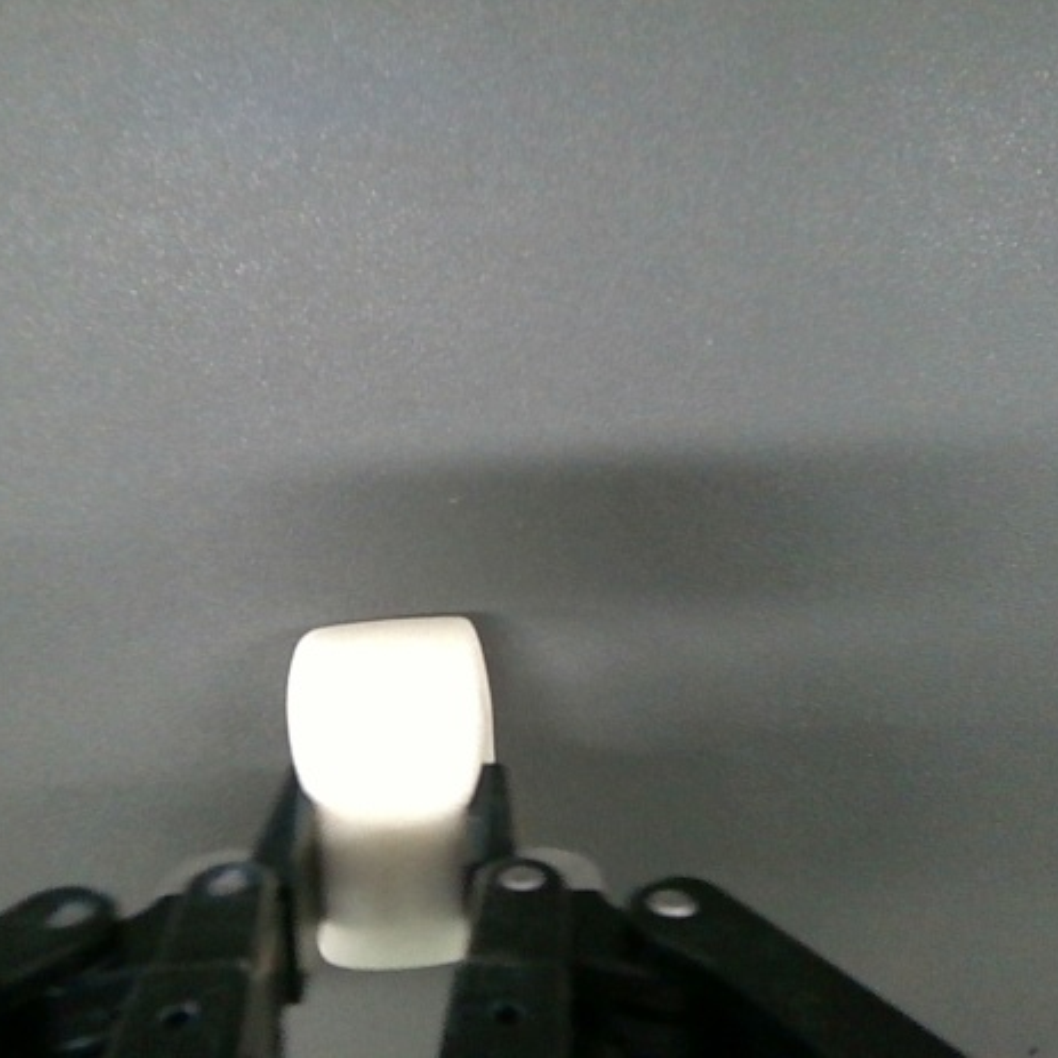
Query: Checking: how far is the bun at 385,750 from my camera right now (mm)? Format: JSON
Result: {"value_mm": 138}
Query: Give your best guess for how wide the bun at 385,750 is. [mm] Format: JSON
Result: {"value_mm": 26}
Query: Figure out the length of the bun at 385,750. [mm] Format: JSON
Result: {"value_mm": 58}
